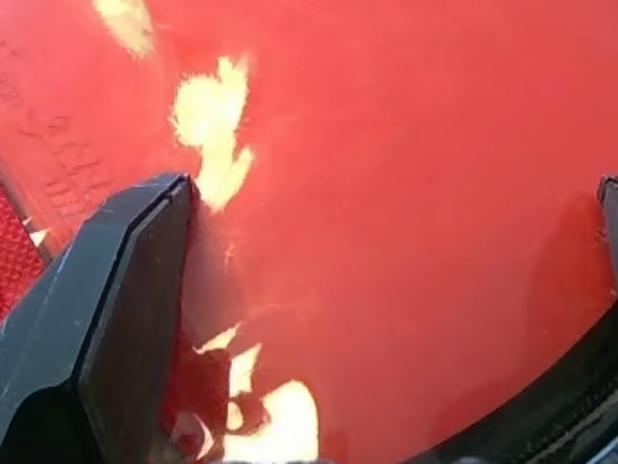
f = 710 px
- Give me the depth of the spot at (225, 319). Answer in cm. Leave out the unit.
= 12.0
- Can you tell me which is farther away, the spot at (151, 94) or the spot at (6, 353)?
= spot at (151, 94)
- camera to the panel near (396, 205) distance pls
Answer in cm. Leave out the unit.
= 12.6
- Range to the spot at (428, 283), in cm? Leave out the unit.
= 12.4
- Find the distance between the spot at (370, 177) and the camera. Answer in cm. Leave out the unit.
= 12.7
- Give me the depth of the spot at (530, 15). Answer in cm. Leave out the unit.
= 13.6
